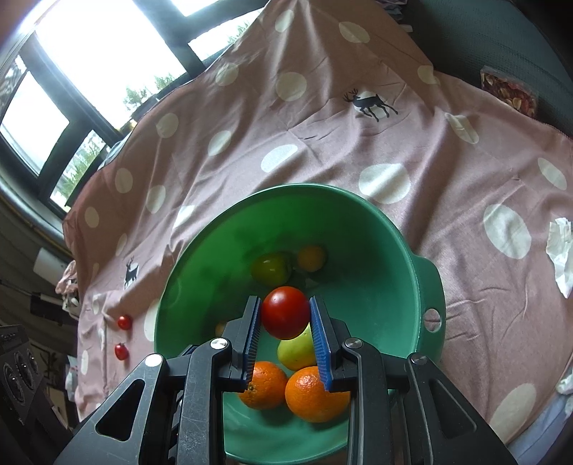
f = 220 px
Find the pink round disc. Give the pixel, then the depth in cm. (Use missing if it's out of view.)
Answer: missing
Depth to the green bowl at [362, 229], please. Tell me briefly. (Use missing if it's out of view.)
Answer: Roughly 14.8 cm.
